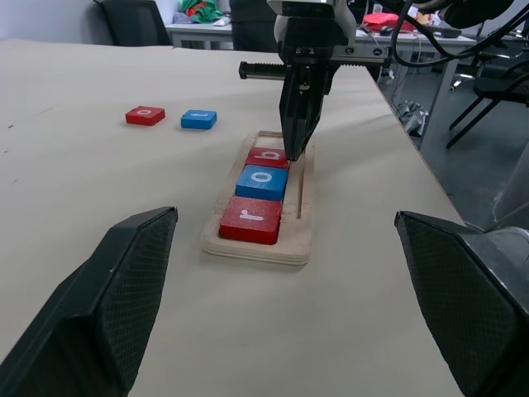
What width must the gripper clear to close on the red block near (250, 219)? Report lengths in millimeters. I'd put it at 30 mm.
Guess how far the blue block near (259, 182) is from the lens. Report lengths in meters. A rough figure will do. I'd estimate 0.21 m.
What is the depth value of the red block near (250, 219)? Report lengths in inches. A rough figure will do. Maybe 7 in.
